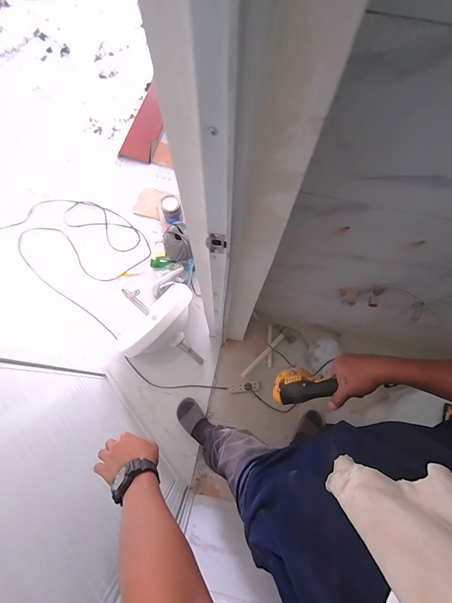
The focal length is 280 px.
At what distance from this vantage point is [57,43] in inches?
78.51

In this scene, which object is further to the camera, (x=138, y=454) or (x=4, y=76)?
(x=4, y=76)

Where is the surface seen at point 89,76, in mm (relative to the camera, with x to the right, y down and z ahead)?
(-905, -1494, 1856)

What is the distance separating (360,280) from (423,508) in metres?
0.801

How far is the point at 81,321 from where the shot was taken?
1393 mm

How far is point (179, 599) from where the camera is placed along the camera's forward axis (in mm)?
265

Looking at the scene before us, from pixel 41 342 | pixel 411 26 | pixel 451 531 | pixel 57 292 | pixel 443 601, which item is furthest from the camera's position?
pixel 57 292

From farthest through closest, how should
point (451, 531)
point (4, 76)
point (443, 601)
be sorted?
point (4, 76) > point (451, 531) > point (443, 601)

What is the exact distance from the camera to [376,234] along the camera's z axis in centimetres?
69.1

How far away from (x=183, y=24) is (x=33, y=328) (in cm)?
150.8

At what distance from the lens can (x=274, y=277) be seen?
1024mm

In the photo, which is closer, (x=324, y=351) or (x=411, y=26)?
(x=411, y=26)

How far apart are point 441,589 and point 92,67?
263.7cm

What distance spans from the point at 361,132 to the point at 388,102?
0.055 m

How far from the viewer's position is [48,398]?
0.742 meters

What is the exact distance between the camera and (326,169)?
535 mm

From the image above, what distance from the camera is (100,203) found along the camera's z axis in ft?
5.273

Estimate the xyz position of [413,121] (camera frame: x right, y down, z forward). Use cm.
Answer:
(27.5, -26.5, 41.0)

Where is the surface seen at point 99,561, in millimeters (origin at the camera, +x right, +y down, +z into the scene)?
(-233, 479, 514)

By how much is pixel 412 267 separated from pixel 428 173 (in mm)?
352

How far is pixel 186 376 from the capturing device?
4.397ft

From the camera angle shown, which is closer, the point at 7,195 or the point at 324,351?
the point at 324,351

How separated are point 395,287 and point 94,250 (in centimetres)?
143.2
